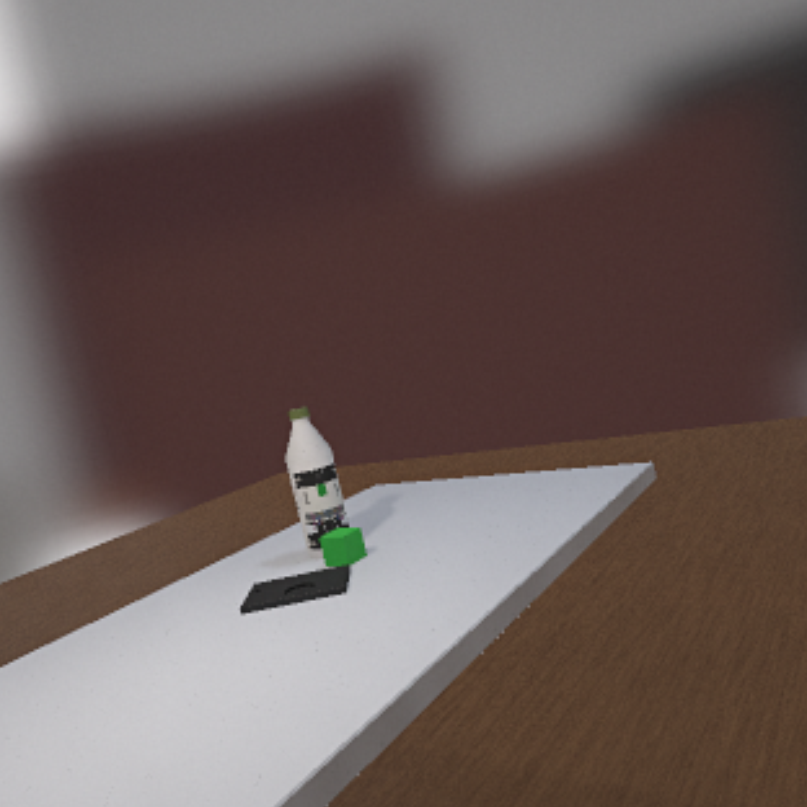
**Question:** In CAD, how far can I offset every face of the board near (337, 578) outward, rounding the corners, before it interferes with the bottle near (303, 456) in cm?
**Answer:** 8

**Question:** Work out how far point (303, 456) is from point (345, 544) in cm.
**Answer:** 14

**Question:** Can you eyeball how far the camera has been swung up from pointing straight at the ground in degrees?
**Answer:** 85

